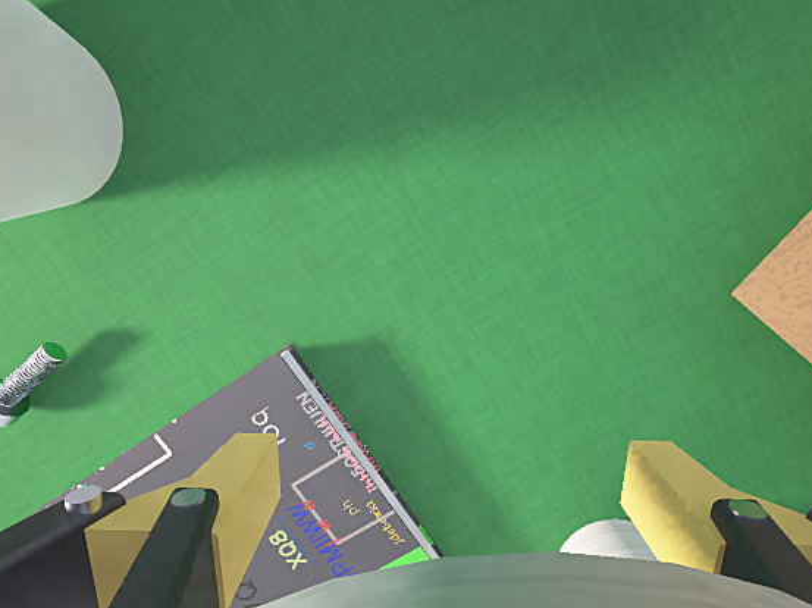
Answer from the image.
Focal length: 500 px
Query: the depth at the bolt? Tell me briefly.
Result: 198 millimeters from the camera.
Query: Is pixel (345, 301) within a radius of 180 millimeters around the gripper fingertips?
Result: yes
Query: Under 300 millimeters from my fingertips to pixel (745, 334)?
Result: yes
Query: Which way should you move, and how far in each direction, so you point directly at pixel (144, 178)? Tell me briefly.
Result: 112 millimeters to the left and 59 millimeters up to line up with pixel (144, 178).
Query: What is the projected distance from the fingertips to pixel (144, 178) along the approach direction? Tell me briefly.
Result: I'd say 110 millimeters.
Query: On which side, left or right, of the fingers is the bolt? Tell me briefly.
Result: Left, no doubt.
